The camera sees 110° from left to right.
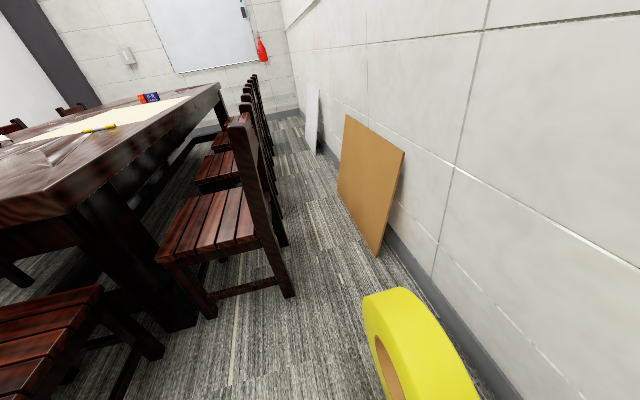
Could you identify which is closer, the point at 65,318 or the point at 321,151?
the point at 65,318

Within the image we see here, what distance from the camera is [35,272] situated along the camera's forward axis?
143.3cm

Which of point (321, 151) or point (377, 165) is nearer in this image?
point (377, 165)

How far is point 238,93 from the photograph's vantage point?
3.549 m

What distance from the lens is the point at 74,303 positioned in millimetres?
651

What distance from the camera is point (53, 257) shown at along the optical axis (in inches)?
60.48

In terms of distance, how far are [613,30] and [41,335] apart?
4.128 feet

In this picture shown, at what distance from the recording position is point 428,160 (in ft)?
2.387

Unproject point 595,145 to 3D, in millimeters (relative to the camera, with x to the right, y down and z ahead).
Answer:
(404, -80, 332)

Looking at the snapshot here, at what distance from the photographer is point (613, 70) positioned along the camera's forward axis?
0.297 meters

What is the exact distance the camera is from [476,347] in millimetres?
701

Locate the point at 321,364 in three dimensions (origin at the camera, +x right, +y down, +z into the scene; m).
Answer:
(0.005, 0.581, 0.800)

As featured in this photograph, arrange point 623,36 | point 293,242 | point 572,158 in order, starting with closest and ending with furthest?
point 623,36 → point 572,158 → point 293,242

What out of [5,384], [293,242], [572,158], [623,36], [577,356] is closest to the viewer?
[623,36]

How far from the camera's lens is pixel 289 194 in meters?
1.780

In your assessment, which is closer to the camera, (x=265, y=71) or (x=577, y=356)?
(x=577, y=356)

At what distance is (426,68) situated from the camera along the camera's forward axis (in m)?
0.636

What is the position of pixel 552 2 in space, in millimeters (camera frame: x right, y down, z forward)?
(349, -297, 340)

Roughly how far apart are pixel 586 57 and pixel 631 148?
0.456 ft

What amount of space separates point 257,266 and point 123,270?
575 mm

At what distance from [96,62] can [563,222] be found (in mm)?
4665

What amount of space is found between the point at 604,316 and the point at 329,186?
4.942ft

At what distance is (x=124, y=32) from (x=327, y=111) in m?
3.095
